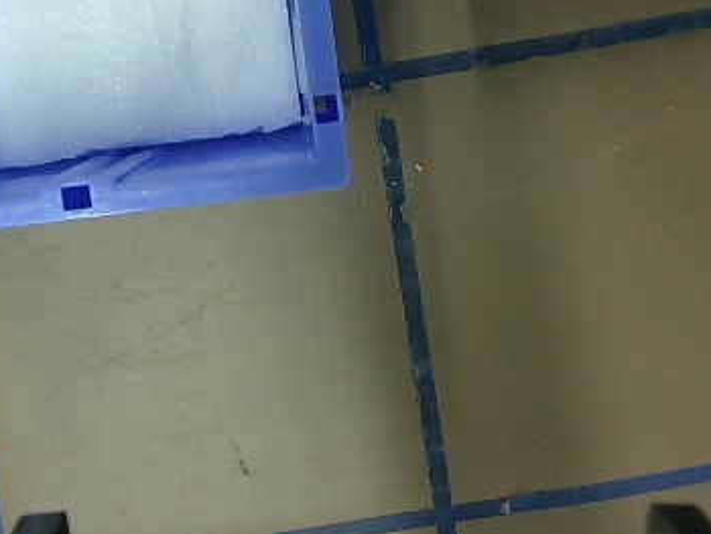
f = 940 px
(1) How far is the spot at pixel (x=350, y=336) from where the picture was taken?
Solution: about 50.0 cm
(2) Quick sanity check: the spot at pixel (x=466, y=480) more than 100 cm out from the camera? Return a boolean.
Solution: false
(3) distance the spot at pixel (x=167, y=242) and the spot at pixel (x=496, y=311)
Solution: about 17.5 cm
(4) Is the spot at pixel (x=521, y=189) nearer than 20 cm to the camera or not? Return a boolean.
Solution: false
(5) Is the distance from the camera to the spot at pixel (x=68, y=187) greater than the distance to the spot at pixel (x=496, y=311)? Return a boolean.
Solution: false
